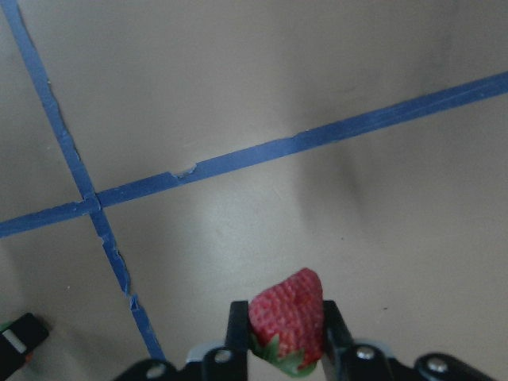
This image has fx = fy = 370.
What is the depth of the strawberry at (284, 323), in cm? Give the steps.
Actual span ≈ 2.6 cm
Edge pixels: (251, 325), (322, 321)
Apparent span = √((322 − 251)² + (325 − 321)²) = 71 px
Depth = focal length × actual span ÷ apparent span = 370 × 2.6 ÷ 71 = 13.5 cm
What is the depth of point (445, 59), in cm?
17.6
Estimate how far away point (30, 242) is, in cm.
23.6
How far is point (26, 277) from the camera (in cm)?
24.4
